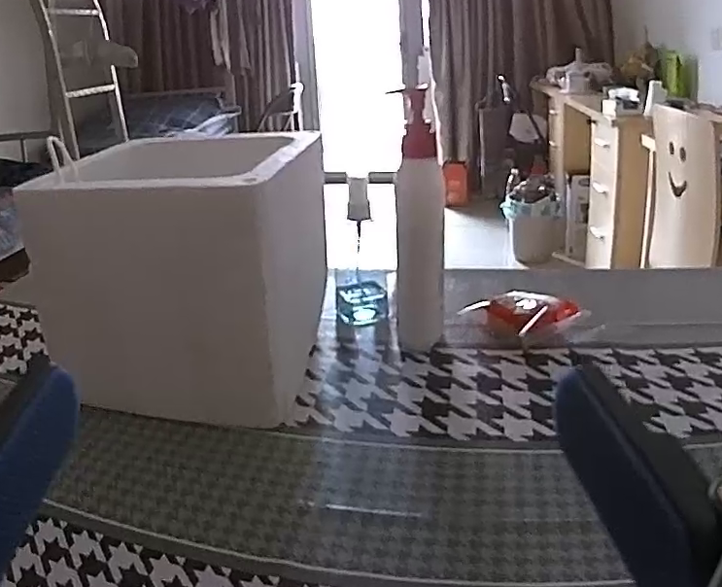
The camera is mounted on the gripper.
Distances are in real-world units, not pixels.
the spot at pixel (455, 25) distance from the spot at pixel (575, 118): 4.5 ft.
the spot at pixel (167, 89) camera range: 12.4 ft.
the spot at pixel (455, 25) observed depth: 11.2 ft.
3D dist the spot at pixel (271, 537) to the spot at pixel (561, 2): 12.4 ft.
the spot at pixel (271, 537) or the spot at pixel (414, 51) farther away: The spot at pixel (414, 51).
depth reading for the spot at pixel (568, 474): 1.0 ft.
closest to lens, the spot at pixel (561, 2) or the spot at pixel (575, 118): The spot at pixel (575, 118).
